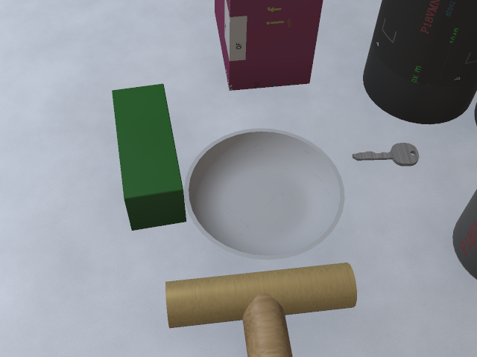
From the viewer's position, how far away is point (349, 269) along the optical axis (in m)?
0.346

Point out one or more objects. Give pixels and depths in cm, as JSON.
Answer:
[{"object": "hammer", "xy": [261, 301], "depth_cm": 33.3}, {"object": "bowl", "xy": [264, 193], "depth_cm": 40.4}]

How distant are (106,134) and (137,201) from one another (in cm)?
9.6

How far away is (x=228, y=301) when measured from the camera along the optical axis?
334 mm

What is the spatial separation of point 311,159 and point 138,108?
0.409 ft

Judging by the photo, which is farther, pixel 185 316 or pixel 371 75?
pixel 371 75

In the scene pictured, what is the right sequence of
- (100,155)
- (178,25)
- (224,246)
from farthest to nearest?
(178,25) > (100,155) > (224,246)

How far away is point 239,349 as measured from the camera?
34.3cm

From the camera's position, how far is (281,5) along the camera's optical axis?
40.6 centimetres

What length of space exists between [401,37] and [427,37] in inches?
0.78

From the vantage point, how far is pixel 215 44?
0.499 m

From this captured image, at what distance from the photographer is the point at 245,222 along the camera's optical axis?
39.0 centimetres

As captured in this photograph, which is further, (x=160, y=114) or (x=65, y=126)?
(x=65, y=126)

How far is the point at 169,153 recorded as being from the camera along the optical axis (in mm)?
379

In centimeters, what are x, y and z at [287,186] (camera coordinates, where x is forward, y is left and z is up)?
(40.8, -3.4, -0.5)

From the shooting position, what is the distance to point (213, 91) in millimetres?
466

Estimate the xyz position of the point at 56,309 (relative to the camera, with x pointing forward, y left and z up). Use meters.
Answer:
(0.355, 0.110, -0.079)

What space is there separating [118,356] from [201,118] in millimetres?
190
